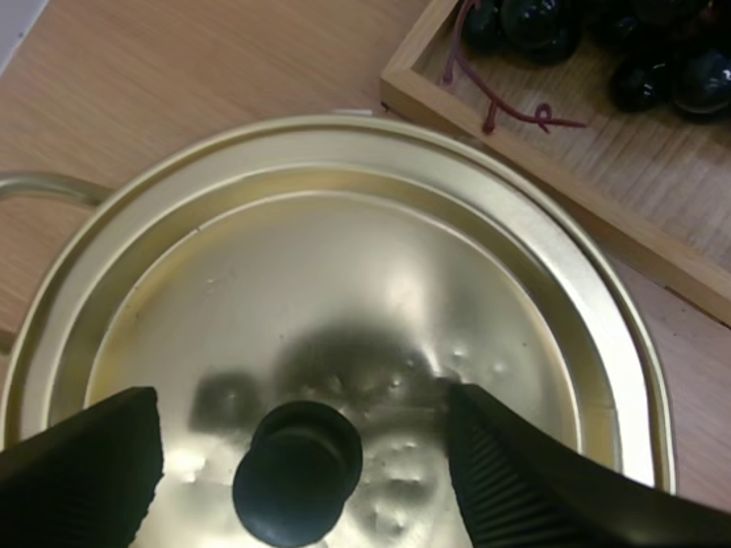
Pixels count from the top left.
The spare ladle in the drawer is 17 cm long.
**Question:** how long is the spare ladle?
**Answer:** The spare ladle is 17 cm long.

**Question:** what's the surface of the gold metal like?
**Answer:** It's shiny, with several small dents near the black knob.

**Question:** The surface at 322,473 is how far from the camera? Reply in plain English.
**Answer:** 10.3 centimetres.

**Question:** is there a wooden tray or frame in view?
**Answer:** Yes, at the upper right.

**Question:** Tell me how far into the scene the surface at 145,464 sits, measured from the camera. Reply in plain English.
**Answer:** I'd estimate 10.7 centimetres.

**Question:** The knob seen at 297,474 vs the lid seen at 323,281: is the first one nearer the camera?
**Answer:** yes

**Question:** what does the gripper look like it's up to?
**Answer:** Grasping or releasing the lid's knob

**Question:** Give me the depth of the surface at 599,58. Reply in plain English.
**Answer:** The depth is 19.1 centimetres.

